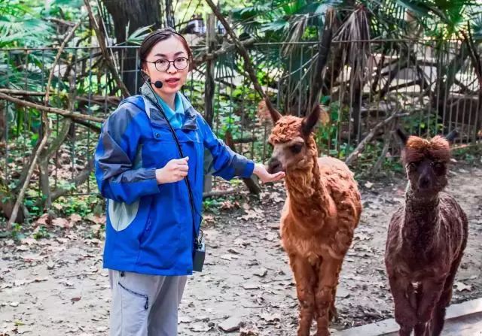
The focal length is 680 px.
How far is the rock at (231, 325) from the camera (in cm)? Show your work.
Endpoints: (219, 329), (241, 318)
Physical size ≈ 19.8 cm
Apparent size = √((241 − 219)² + (329 − 318)²) = 25 px
Depth = focal length × physical size ÷ apparent size = 680 × 19.8 ÷ 25 = 538.6 cm
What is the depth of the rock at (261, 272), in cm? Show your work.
Endpoints: (253, 272), (267, 272)
Physical size ≈ 14.1 cm
Apparent size = 267 − 253 = 14 px
Depth = focal length × physical size ÷ apparent size = 680 × 14.1 ÷ 14 = 684.9 cm
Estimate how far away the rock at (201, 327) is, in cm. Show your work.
Endpoints: (189, 328), (210, 327)
Physical size ≈ 17.8 cm
Apparent size = √((210 − 189)² + (328 − 327)²) = 21 px
Depth = focal length × physical size ÷ apparent size = 680 × 17.8 ÷ 21 = 576.4 cm
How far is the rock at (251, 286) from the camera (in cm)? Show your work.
Endpoints: (242, 286), (259, 286)
Physical size ≈ 16.2 cm
Apparent size = 259 − 242 = 17 px
Depth = focal length × physical size ÷ apparent size = 680 × 16.2 ÷ 17 = 648.0 cm
